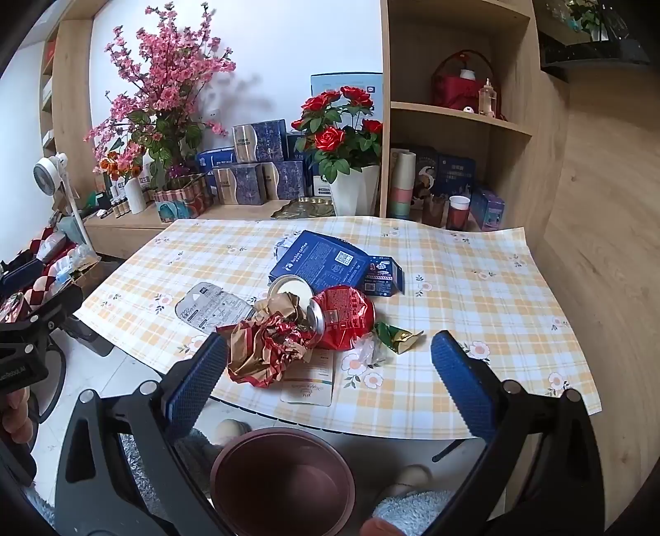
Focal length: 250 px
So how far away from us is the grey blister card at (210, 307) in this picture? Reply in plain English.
Relative to the camera, the grey blister card at (210, 307) sits at a depth of 37.9 centimeters.

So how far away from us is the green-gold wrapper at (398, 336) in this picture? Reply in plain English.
Relative to the camera, the green-gold wrapper at (398, 336) sits at a depth of 36.7 centimeters.

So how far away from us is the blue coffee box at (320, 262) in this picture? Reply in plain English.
Relative to the camera, the blue coffee box at (320, 262) sits at a depth of 45.4 centimeters.

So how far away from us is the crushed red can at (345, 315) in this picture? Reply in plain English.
Relative to the camera, the crushed red can at (345, 315) sits at a depth of 38.3 centimeters.

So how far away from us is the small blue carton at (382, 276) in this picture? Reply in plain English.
Relative to the camera, the small blue carton at (382, 276) sits at a depth of 46.7 centimeters.

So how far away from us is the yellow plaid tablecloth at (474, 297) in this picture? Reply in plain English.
Relative to the camera, the yellow plaid tablecloth at (474, 297) sits at a depth of 46.1 centimeters.

